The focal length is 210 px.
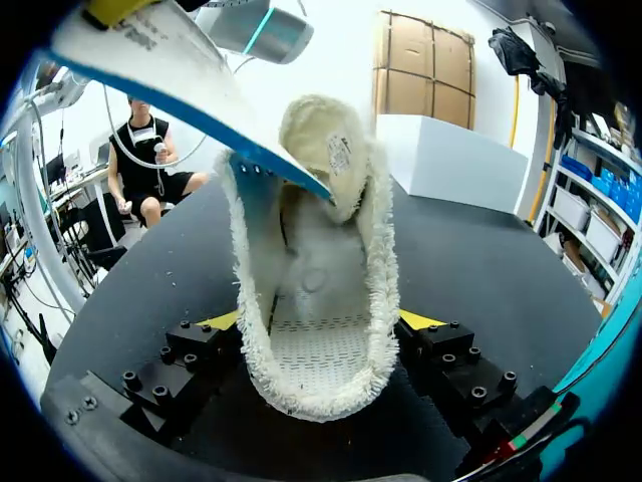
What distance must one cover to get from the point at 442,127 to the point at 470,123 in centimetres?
145.5

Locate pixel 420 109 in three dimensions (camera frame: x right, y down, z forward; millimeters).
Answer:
(680, -872, 1138)

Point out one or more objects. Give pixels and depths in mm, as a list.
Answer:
- white fleece-lined low shoe (316,300): 129 mm

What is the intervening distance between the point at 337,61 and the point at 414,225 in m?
1.490

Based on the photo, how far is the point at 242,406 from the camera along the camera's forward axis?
77 mm

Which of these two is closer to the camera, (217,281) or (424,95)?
(217,281)

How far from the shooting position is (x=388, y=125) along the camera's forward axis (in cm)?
45.8

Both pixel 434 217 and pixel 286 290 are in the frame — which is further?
pixel 434 217

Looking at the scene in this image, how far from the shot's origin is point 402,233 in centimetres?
23.2

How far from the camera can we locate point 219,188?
336 mm

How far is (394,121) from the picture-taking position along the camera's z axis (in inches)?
15.90

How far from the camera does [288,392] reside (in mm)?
63

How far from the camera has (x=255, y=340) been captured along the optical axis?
74 mm

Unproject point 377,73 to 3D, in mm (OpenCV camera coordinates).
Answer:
(378, -1097, 1069)

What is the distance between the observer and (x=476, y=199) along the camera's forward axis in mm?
332

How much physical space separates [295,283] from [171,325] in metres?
0.097

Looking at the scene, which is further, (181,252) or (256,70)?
(256,70)

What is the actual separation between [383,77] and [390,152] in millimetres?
1079
